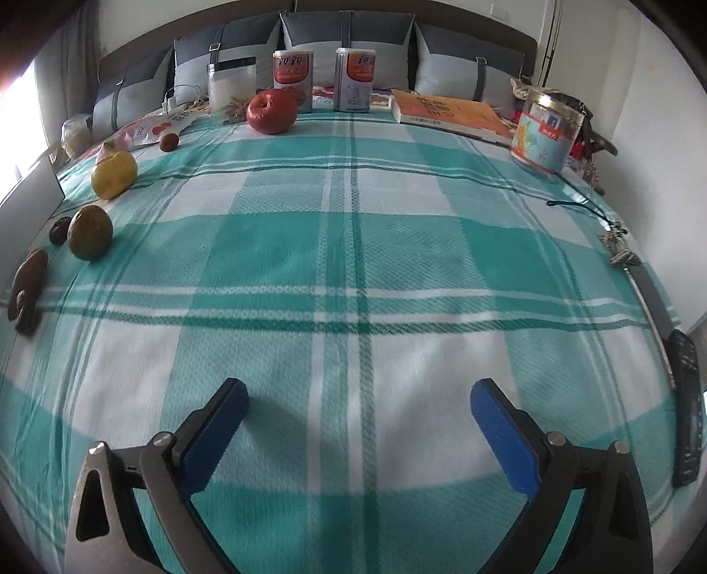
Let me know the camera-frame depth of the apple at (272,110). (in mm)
About 258 mm.
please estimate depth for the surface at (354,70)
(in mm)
About 304 mm.
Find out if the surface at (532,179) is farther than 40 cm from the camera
Nope.
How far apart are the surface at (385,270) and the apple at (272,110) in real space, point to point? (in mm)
About 266 mm.
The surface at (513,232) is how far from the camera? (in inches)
About 7.6 in.
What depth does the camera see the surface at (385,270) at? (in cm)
About 15.8 cm.
